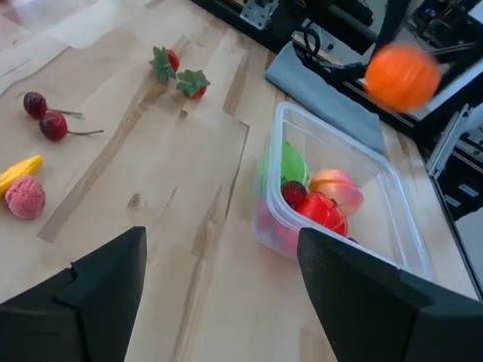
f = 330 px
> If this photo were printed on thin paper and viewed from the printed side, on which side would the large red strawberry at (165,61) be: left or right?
left
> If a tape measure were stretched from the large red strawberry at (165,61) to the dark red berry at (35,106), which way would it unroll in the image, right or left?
left
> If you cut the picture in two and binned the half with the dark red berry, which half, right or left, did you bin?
left
